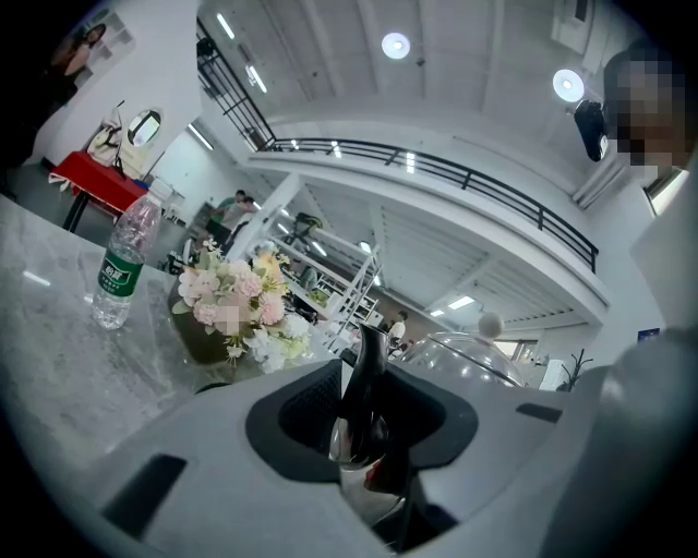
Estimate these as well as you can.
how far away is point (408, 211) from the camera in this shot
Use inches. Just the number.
80.9
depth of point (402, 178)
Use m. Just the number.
1.927
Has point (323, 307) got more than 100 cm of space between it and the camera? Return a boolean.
True
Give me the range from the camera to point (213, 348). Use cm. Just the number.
20.9
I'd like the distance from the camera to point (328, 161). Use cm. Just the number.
236.4
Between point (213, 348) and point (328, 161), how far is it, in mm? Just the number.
2963
